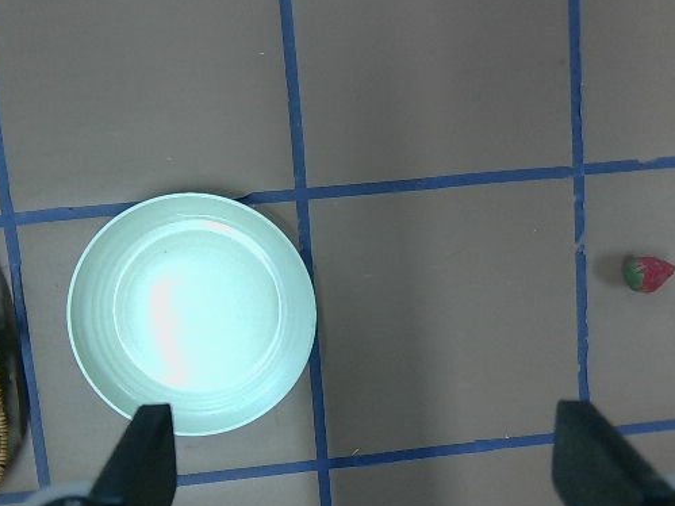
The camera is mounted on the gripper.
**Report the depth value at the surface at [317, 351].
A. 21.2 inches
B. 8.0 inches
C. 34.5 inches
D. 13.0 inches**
A

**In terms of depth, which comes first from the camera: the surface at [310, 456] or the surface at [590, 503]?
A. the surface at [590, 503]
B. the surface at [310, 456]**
A

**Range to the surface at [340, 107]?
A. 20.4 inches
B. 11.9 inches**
A

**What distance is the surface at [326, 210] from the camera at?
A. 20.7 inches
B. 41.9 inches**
A

